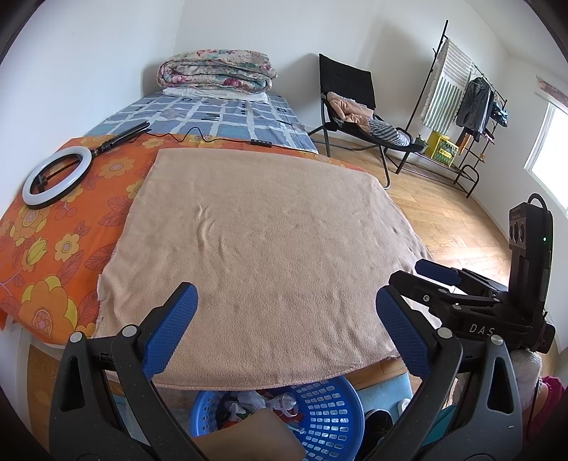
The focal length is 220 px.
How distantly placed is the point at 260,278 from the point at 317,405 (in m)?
0.307

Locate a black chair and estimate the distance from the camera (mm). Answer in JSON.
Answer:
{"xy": [349, 78], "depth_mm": 1465}

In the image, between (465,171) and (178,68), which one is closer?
(178,68)

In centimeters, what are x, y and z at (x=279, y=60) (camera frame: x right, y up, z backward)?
(-4.8, 133.8, -142.9)

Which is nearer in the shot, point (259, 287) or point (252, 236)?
point (259, 287)

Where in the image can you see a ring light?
(57,176)

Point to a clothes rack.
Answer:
(438, 48)

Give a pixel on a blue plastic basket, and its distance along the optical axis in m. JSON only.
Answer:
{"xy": [327, 408], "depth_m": 0.297}

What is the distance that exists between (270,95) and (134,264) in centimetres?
167.3

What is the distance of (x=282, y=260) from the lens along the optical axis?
344mm

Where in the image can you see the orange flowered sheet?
[53, 241]

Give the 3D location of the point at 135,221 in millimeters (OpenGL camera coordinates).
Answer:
(-257, 3, -314)

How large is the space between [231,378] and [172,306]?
18.4cm

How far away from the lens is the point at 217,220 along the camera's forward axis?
0.369m

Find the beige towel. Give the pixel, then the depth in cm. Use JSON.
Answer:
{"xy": [263, 241], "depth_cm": 36.2}

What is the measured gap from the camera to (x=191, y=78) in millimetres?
1009

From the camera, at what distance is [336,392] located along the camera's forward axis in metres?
0.277

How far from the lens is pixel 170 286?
0.843 feet

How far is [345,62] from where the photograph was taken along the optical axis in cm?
146.6

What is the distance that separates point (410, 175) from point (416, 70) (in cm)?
110.5

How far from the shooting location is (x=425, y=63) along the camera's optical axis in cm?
138.5

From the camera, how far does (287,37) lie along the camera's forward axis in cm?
129.6

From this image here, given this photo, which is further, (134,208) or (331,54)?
(331,54)
